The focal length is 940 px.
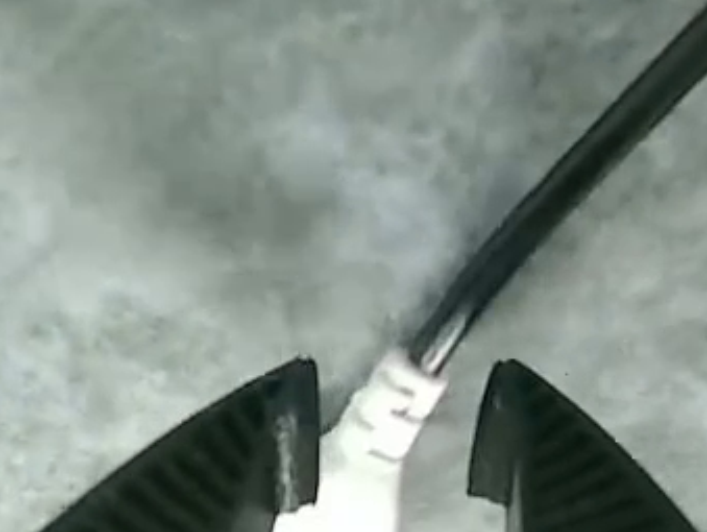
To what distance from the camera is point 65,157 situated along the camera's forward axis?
12.7 centimetres

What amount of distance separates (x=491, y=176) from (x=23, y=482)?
94mm

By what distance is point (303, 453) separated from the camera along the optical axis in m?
0.118

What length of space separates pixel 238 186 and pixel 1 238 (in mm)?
36

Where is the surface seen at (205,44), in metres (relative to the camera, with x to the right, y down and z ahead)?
(-0.018, -0.027, 0.116)

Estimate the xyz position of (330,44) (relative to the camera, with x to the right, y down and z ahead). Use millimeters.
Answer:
(-3, -27, 115)

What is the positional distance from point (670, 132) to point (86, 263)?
8.2 centimetres

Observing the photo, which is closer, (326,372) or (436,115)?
(436,115)

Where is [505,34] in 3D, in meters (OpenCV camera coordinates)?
(0.018, -0.028, 0.113)

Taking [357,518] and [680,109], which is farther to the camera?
[357,518]

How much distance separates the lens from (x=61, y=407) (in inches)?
5.92

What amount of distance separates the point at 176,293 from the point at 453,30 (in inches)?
2.17

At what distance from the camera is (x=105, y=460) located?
0.155 metres

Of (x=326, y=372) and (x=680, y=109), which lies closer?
(x=680, y=109)

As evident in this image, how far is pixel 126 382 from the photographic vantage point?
0.481ft

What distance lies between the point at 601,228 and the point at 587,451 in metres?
0.032

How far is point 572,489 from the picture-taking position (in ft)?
0.336

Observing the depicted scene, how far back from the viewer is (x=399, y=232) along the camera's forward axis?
12.9cm

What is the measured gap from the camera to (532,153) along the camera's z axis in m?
0.122

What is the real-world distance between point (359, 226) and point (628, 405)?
0.161 ft

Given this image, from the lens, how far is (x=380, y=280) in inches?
5.26
